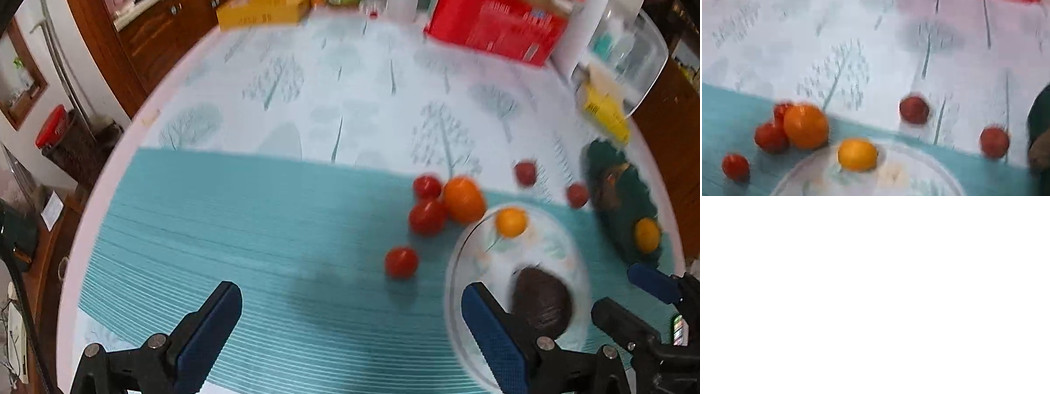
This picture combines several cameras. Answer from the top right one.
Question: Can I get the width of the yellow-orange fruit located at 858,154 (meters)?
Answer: Approx. 0.039 m

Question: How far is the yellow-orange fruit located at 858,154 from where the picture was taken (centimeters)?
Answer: Approx. 24.9 cm

